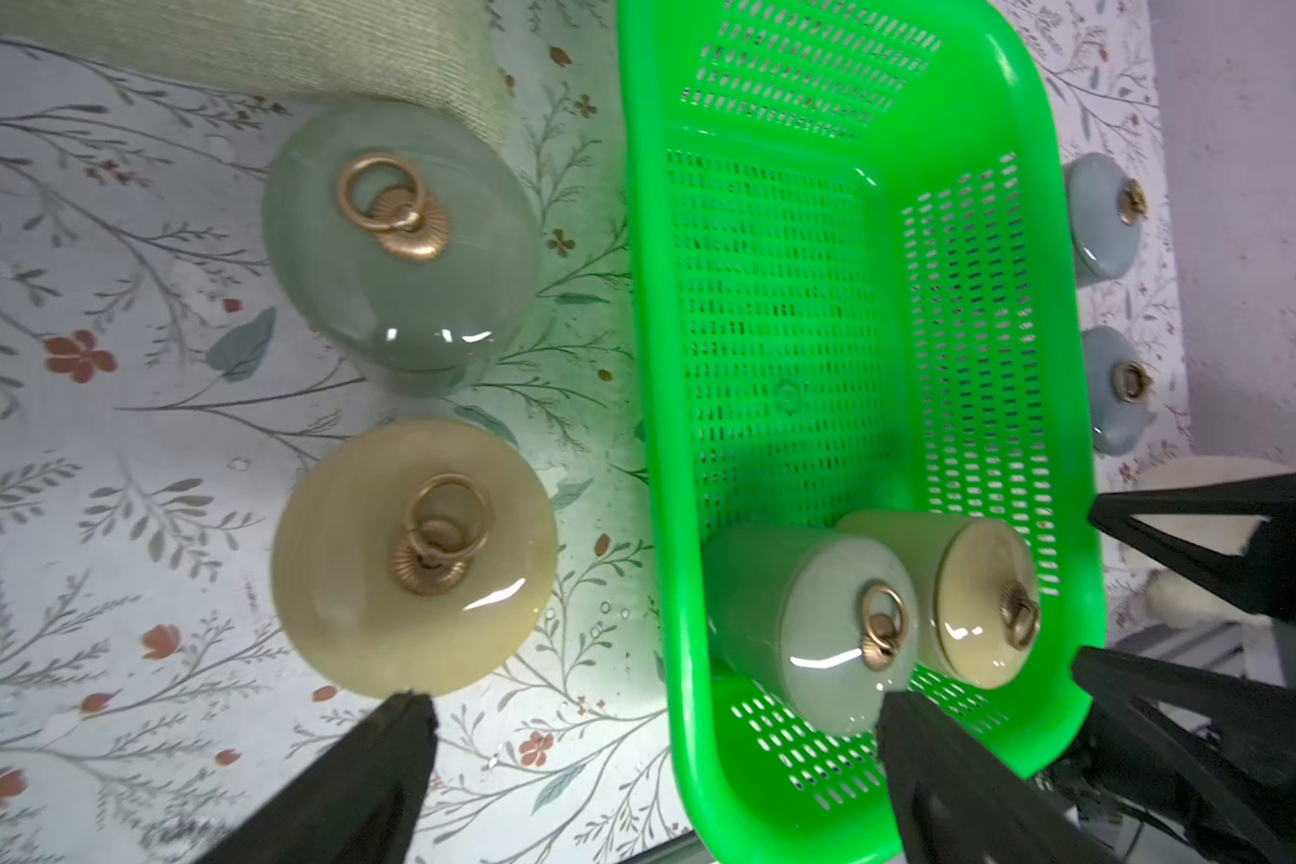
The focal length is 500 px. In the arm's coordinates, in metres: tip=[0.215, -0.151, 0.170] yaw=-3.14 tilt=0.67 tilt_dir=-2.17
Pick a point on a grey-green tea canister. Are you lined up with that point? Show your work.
Grey-green tea canister: pixel (809, 595)
Where the gripper would land if lowered straight down: (536, 571)
Error right in the image ≈ 0.094 m
Error up in the image ≈ -0.001 m
Image right, in the arm's axes = (cos(yaw), sin(yaw)) = (cos(-3.14), sin(-3.14)) = (-1.000, -0.002)
Image up, in the arm's axes = (-sin(yaw), cos(yaw)) = (0.002, -1.000)
Move = error right × image right + error up × image up = 0.094 × (-1.000, -0.002) + (-0.001) × (0.002, -1.000) = (-0.094, 0.001) m
New position = tip + move = (0.215, -0.151) + (-0.094, 0.001) = (0.121, -0.150) m
Length of the move = √((-0.094)² + 0.001²) = 0.094 m
Lined up (within 0.02 m)? 0.094 ≥ 0.02, so no
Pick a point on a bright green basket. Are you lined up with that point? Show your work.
Bright green basket: pixel (858, 302)
Where the gripper would land if lowered straight down: (536, 571)
Error right in the image ≈ 0.207 m
Error up in the image ≈ 0.152 m
Image right, in the arm's axes = (cos(yaw), sin(yaw)) = (cos(-3.14), sin(-3.14)) = (-1.000, -0.002)
Image up, in the arm's axes = (-sin(yaw), cos(yaw)) = (0.002, -1.000)
Move = error right × image right + error up × image up = 0.207 × (-1.000, -0.002) + 0.152 × (0.002, -1.000) = (-0.207, -0.152) m
New position = tip + move = (0.215, -0.151) + (-0.207, -0.152) = (0.008, -0.303) m
Length of the move = √((-0.207)² + (-0.152)²) = 0.257 m
Lined up (within 0.02 m)? 0.257 ≥ 0.02, so no
